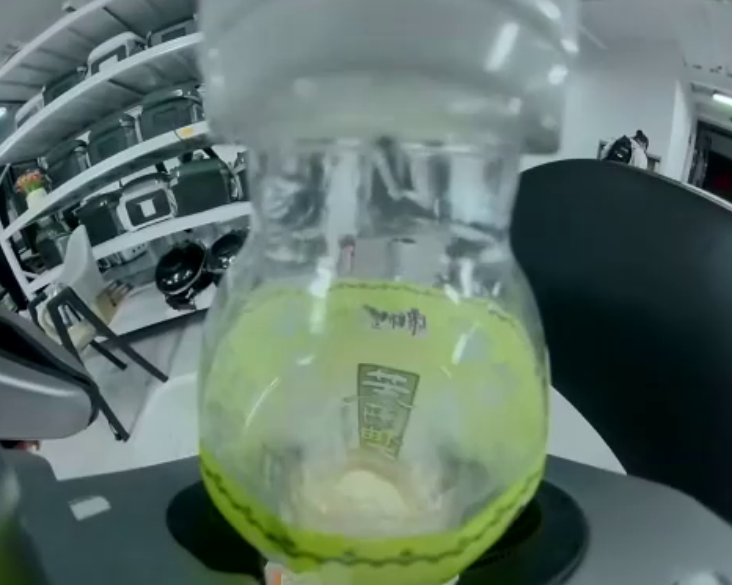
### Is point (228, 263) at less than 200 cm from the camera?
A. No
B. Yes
B

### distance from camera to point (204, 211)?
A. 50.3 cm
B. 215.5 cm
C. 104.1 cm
C

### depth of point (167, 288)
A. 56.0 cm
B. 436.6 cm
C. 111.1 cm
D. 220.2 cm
C

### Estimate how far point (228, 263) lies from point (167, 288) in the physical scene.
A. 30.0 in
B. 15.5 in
B

